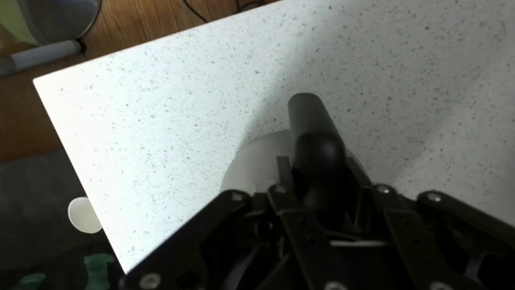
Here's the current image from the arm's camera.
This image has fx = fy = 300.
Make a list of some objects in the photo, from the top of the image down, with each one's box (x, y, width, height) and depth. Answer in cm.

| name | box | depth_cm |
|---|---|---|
| green plastic object | [0, 0, 38, 45] | 115.5 |
| gray cylindrical tube | [0, 41, 82, 35] | 114.2 |
| white cup | [68, 197, 34, 37] | 65.8 |

